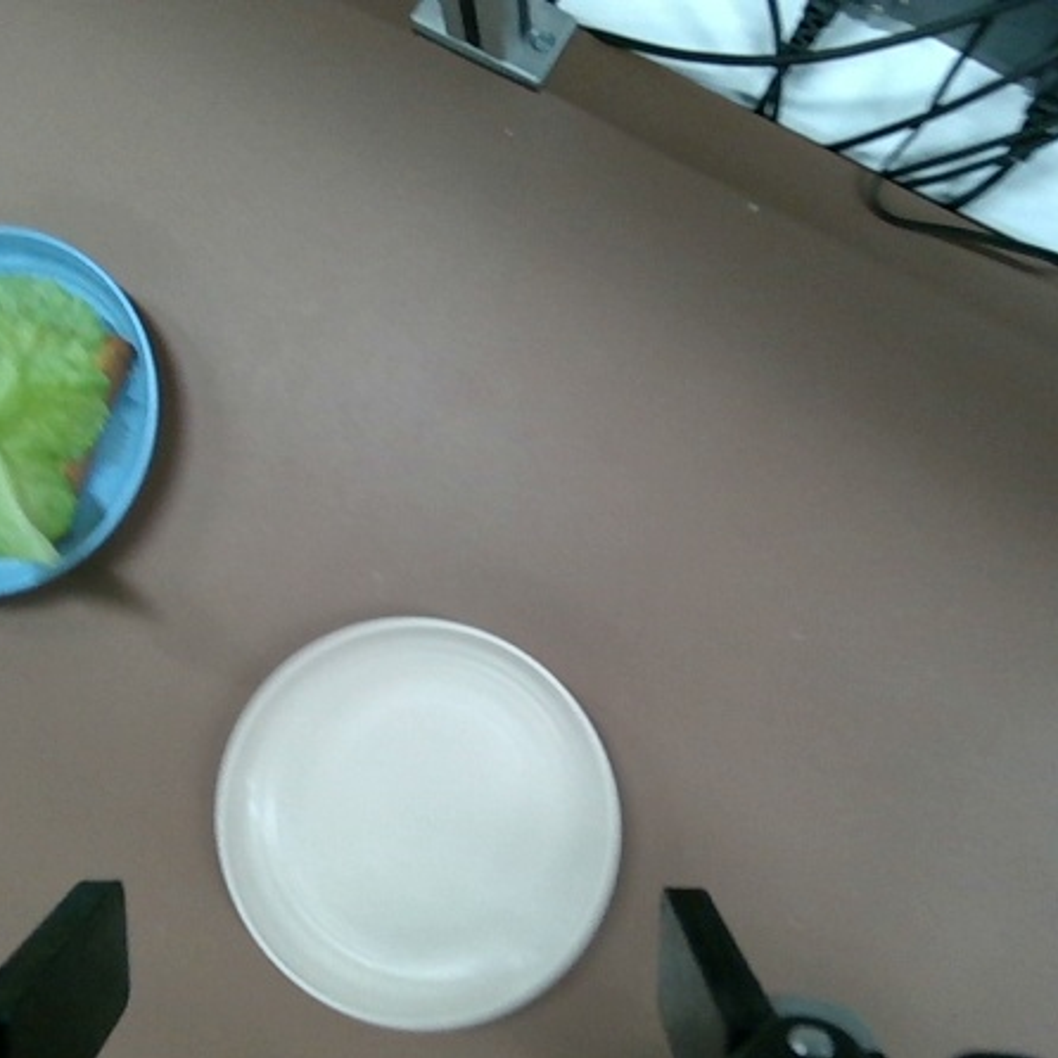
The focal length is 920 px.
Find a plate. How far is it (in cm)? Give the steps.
Location: (416, 819)
Edge pixels: (418, 617), (418, 1028)
Size in pixels = 1028 - 617 = 411 px
True size: about 19.9 cm
Distance from the camera = focal length * true size / size in pixels = 920 * 19.9 / 411 = 44.5 cm
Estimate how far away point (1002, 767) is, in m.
0.441
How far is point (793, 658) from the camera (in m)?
0.455
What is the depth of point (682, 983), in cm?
13.2
